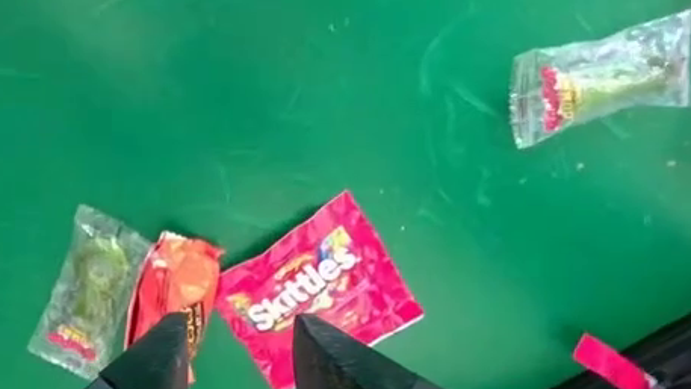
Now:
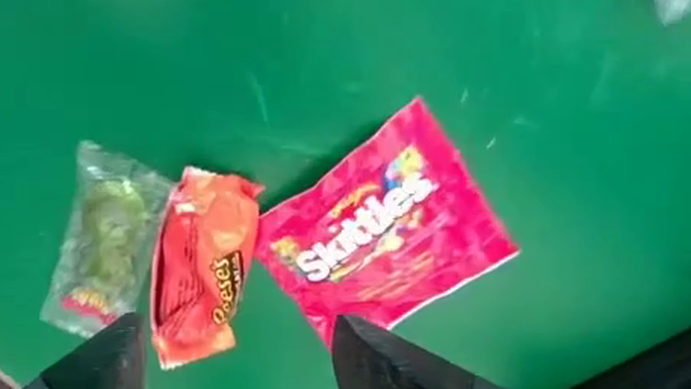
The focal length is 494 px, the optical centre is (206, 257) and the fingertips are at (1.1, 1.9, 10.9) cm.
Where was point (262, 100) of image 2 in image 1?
[226, 184]
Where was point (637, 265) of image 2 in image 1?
[517, 330]
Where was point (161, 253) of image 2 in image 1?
[136, 300]
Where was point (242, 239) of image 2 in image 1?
[205, 292]
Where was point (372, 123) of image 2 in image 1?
[312, 206]
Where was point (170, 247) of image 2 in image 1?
[144, 295]
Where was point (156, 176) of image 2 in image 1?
[138, 236]
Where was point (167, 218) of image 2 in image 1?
[144, 271]
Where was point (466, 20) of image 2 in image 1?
[382, 136]
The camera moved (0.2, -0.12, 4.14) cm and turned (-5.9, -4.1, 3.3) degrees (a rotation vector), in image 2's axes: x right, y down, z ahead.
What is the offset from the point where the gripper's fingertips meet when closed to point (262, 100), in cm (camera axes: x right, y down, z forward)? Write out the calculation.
Match in image 1: (226, 184)
Lens distortion: small
Without the rotation = (226, 184) rotated by (5.9, 4.1, -3.3) degrees = (257, 128)
Disparity in y = 128 - 100 = 28 px
Pixels from centre = 128 - 257 = -129 px
Depth = (focal length × move down - pixels from centre × move ahead) / disparity = (494 × (-0.12) - (-129) × 4.14) / 28 = (-59.28 - (-534.06)) / 28 = 474.78 / 28 = 17.0 cm
Right of the camera = (x - centre x) × depth / focal length = (262 - 206) × 17.0 / 494 = 1.9 cm
Down from the camera = (y - centre y) × depth / focal length = (100 - 257) × 17.0 / 494 = -5.4 cm
Offset = (right, down, depth) - fingertips = (1.9, -5.4, 17.0) - (1.1, 1.9, 10.9) = (0.8, -7.3, 6.1) cm
Would closing now pinch that exact spot? no
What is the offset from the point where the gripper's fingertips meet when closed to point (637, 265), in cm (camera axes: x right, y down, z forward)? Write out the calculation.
Match in image 1: (517, 330)
Lens distortion: small
Without the rotation = (517, 330) rotated by (5.9, 4.1, -3.3) degrees = (568, 261)
Disparity in x = 568 - 637 = -69 px
Pixels from centre = 568 - 206 = 362 px
Depth = (focal length × move right - pixels from centre × move ahead) / disparity = (494 × 0.2 - 362 × 4.14) / (-69) = (98.8 - 1498.68) / (-69) = -1399.88 / (-69) = 20.3 cm
Right of the camera ≈ 18.0 cm
Down from the camera ≈ 0.3 cm
Offset = (right, down, depth) - fingertips = (18.0, 0.3, 20.3) - (1.1, 1.9, 10.9) = (16.9, -1.6, 9.4) cm
Would closing now pinch that exact spot? no
